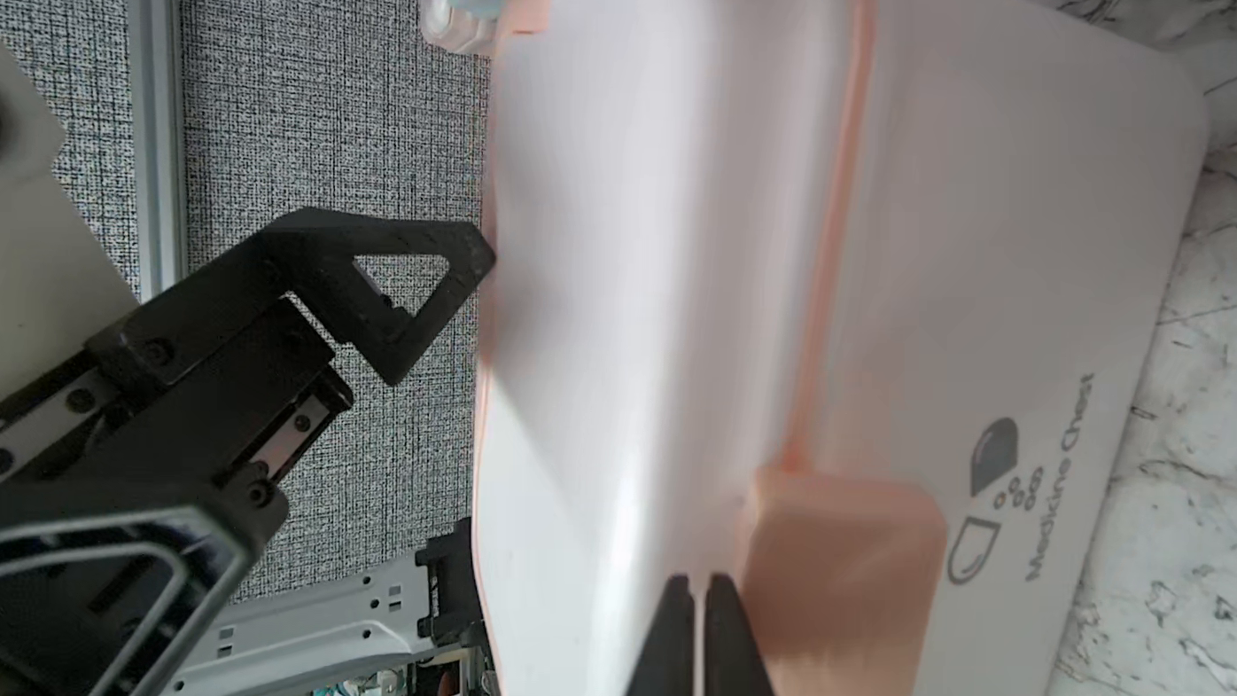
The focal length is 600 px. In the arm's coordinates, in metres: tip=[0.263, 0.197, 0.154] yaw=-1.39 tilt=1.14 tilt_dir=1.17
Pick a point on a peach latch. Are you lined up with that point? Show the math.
Peach latch: at (845, 606)
Spot straight below the gripper: (989, 536)
Gap right in the picture ≈ 0.009 m (as if seen from straight overhead; perspective puts the point's pixel left of the landing spot)
Gap up in the picture ≈ 0.000 m
Picture right, in the arm's axes = (cos(yaw), sin(yaw)) = (cos(-1.39), sin(-1.39)) = (0.180, -0.984)
Picture up, in the arm's axes = (-sin(yaw), cos(yaw)) = (0.984, 0.180)
Move = gap right × picture right + gap up × picture up = 0.009 × (0.180, -0.984) + 0.000 × (0.984, 0.180) = (0.002, -0.009) m
New position = tip + move = (0.263, 0.197) + (0.002, -0.009) = (0.265, 0.188) m
Length of the move = √(0.002² + (-0.009)²) = 0.009 m
Lined up (within 0.02 m)? 0.009 < 0.02, so yes
